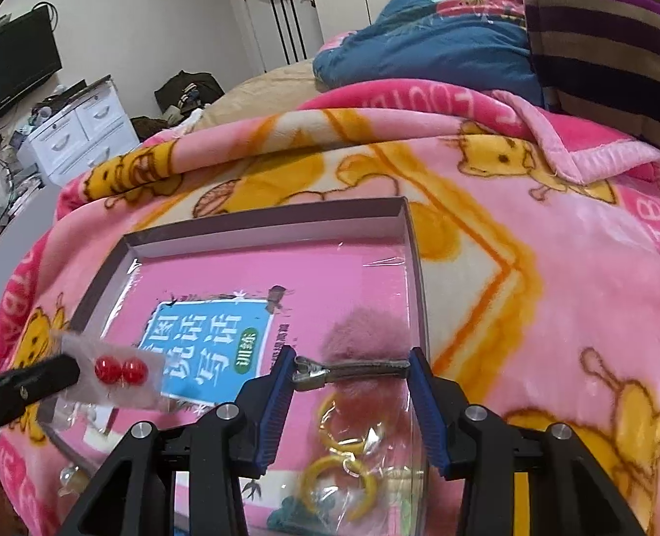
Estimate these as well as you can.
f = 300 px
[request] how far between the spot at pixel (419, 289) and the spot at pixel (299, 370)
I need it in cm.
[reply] about 8.5 cm
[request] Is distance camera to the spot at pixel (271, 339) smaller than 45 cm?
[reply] yes
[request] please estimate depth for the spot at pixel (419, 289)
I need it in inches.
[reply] about 6.4 in
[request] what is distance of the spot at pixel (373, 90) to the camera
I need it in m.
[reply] about 0.359 m
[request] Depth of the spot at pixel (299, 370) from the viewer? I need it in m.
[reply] about 0.115 m
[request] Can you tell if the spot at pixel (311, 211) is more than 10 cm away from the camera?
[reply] yes
